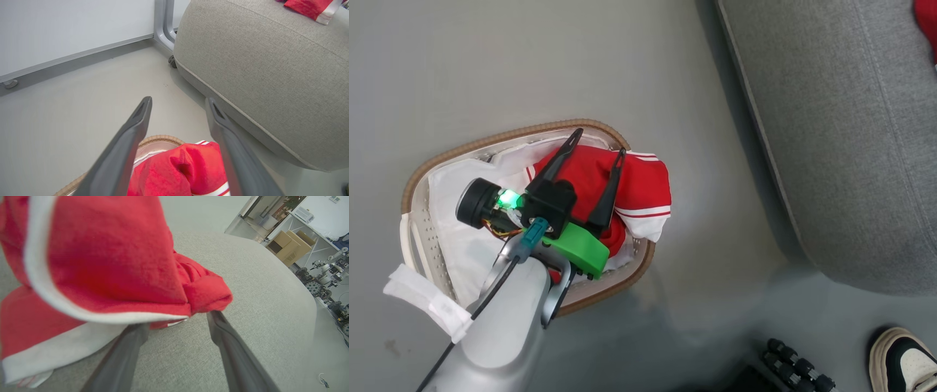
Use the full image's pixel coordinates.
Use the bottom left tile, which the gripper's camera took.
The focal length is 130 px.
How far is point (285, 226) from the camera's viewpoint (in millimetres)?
2831

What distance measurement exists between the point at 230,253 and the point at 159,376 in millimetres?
378

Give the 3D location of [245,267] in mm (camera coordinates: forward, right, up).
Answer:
(370, 198, 71)

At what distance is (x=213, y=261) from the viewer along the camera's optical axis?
1.015 feet

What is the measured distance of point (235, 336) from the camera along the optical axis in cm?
7.4

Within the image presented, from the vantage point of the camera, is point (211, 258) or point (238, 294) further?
point (211, 258)

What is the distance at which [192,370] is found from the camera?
0.452ft

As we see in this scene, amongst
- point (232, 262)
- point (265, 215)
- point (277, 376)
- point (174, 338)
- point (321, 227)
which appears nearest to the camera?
point (174, 338)

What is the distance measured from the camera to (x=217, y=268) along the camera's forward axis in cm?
30.0

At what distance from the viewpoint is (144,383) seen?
0.373ft

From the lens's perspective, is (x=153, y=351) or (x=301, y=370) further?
(x=301, y=370)

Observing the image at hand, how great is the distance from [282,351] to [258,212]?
15.642 ft

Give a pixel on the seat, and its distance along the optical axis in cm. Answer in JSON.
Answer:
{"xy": [259, 310], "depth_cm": 26.4}

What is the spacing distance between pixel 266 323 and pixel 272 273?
28.0 cm

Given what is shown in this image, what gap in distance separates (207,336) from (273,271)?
17.90 inches

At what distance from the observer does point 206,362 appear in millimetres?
150

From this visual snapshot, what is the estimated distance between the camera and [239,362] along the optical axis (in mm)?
62

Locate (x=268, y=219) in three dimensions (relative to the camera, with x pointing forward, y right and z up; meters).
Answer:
(3.658, 2.665, 2.087)
